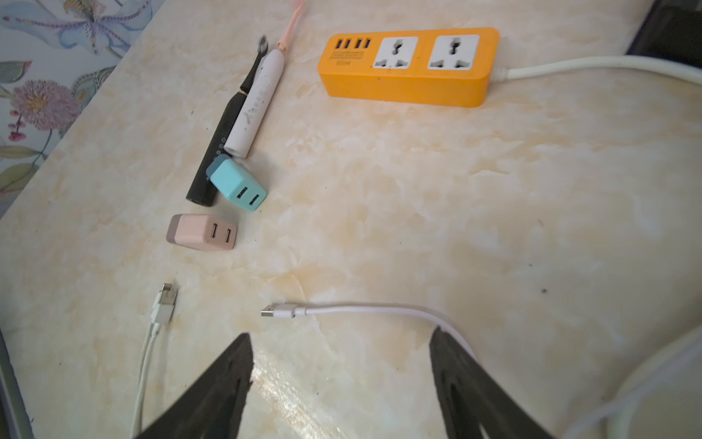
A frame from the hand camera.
What's the z-distance of the black toothbrush at x=223, y=128 from the camera? Report lengths in cm. Leave out the unit.
Answer: 28.5
Are you pointing at the white toothbrush at x=258, y=103 closely enough that the miss is under 5 cm? True or false?
Answer: false
How far do I shift left or right to line up with the stiff plug at x=277, y=310? Report lengths in cm.
Answer: left 5.7
Does the extended centerline of the gripper come within 4 cm of the teal adapter at x=236, y=184? True or false?
Answer: false
How far to the left or right of where the gripper is pointing is the orange power strip at x=407, y=66? Report lengths in cm.
Answer: right 5.4
